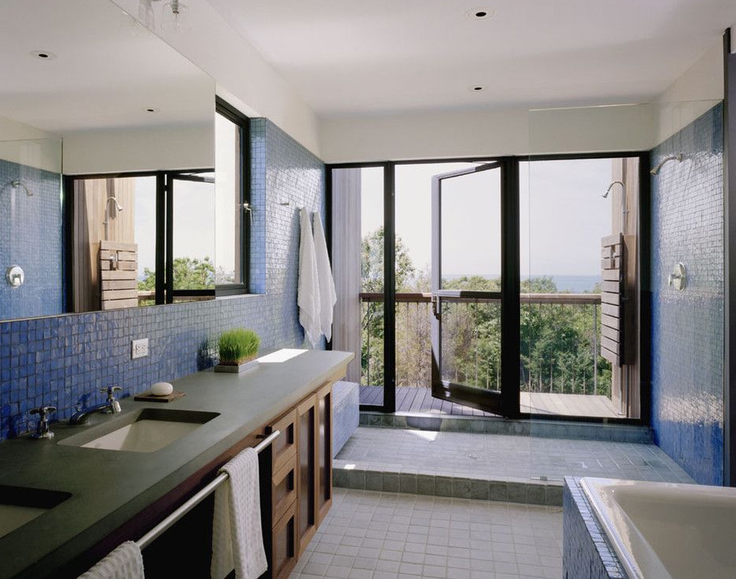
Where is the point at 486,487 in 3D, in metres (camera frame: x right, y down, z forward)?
(0.71, 1.18, 3.17)

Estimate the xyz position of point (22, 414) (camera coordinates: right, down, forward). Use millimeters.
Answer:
(-991, 359, 1518)

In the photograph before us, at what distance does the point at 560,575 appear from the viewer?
241cm

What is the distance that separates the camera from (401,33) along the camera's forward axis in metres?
2.96

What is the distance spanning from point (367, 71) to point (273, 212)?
1.10 metres

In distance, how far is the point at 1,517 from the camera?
1142 mm

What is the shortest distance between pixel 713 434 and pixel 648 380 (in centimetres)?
40

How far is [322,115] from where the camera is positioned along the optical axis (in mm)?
4406

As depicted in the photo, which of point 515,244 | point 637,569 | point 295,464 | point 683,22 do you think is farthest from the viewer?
point 515,244

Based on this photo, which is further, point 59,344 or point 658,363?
point 658,363

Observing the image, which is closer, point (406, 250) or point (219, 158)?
point (219, 158)

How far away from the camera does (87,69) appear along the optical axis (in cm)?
177

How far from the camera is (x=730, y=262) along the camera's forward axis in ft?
9.19

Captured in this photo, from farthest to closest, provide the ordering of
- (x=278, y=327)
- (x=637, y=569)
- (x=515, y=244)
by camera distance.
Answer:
(x=515, y=244) → (x=278, y=327) → (x=637, y=569)

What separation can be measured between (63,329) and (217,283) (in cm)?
147

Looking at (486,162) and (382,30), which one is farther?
(486,162)

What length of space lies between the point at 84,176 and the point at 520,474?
2.90 meters

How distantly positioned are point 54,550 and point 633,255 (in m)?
2.92

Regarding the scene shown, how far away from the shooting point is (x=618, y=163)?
2.89m

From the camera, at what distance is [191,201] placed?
2.41m

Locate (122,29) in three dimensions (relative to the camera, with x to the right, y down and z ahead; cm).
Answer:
(-88, -94, 192)

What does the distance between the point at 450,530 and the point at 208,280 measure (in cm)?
181

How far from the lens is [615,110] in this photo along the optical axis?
2976 millimetres
